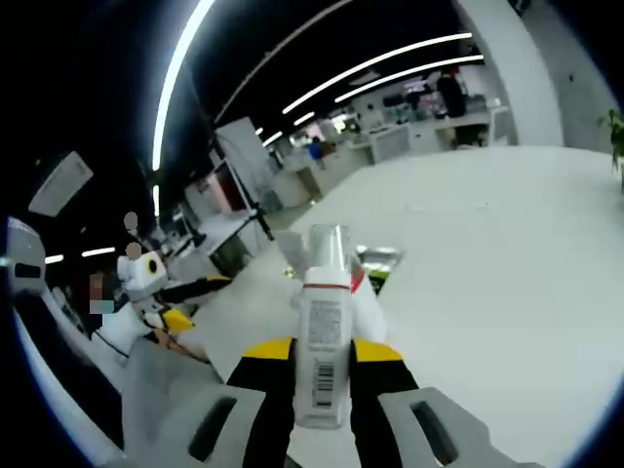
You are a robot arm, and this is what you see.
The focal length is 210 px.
- how far apart the white spray bottle near (x=323, y=341) and pixel (x=436, y=250)
A) 0.34 meters
B) 0.52 meters
- A) 0.34 meters
- how far apart pixel (x=348, y=67) and pixel (x=289, y=185)
A) 1.51 meters
B) 10.92 meters
C) 2.92 meters
D) 5.65 meters
- C) 2.92 meters
- how far apart pixel (x=162, y=274) and pixel (x=181, y=245)
A) 11.03 meters
B) 5.40 meters
C) 1.29 meters
D) 2.64 meters
- C) 1.29 meters
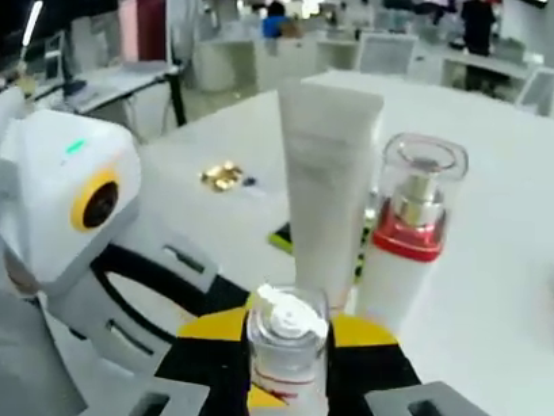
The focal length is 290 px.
- how far apart the white table near (x=518, y=195) and pixel (x=318, y=155)
A) 0.80 meters
B) 0.56 meters
C) 0.28 meters
D) 0.40 meters
- D) 0.40 meters
- how far apart the white Revitalift tube near (x=328, y=182) and pixel (x=84, y=94)
A) 1.10 meters
B) 0.74 meters
C) 1.62 meters
D) 0.50 meters
- B) 0.74 meters
- how far apart pixel (x=480, y=122) and pixel (x=481, y=16)
A) 2.29 meters
B) 3.30 meters
- B) 3.30 meters
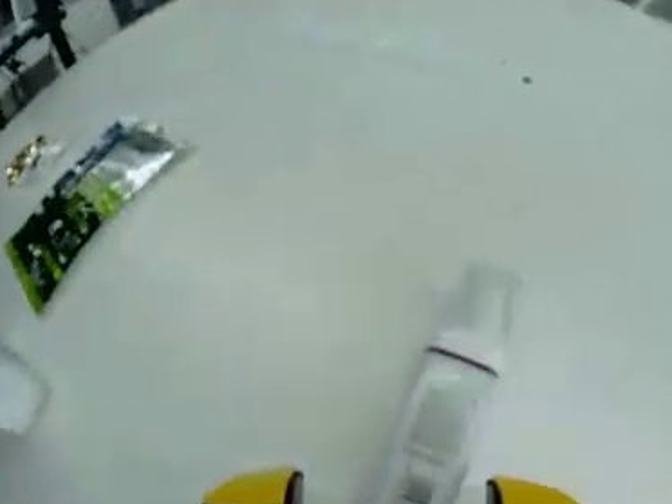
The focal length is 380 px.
- how far apart pixel (x=197, y=495) and the white table near (x=338, y=121)
A) 0.15 meters
B) 0.23 meters
- B) 0.23 meters
- how far apart pixel (x=382, y=114) and pixel (x=136, y=145)
A) 0.19 meters
B) 0.12 meters
C) 0.31 meters
D) 0.49 meters
- A) 0.19 meters
- how far apart pixel (x=588, y=8) and pixel (x=279, y=335)
A) 1.21 meters
B) 2.23 meters
C) 0.66 meters
- C) 0.66 meters
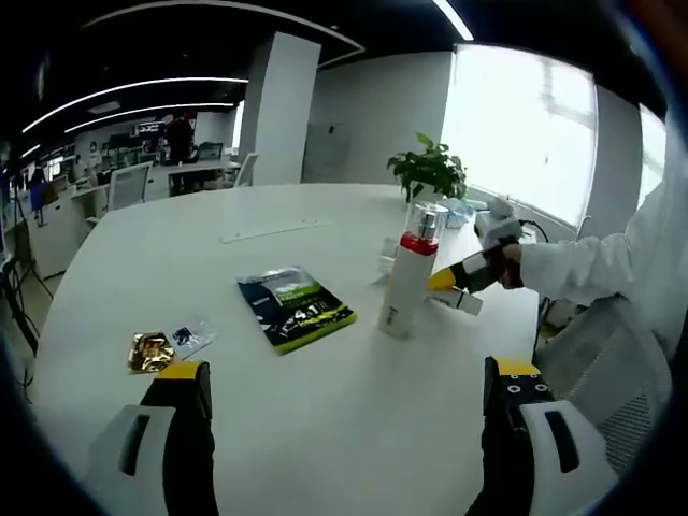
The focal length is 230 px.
- how far apart the table near (x=160, y=258) and pixel (x=420, y=260)
A) 0.10 meters
B) 0.05 meters
C) 0.46 meters
D) 0.22 meters
- C) 0.46 meters
- how far apart pixel (x=377, y=399) and pixel (x=209, y=154)
A) 4.00 meters
B) 2.02 meters
C) 15.70 meters
D) 7.93 meters
- A) 4.00 meters
- how far apart pixel (x=347, y=323) and pixel (x=315, y=177)
A) 36.73 meters
B) 8.29 meters
C) 17.45 meters
D) 3.94 meters
- D) 3.94 meters
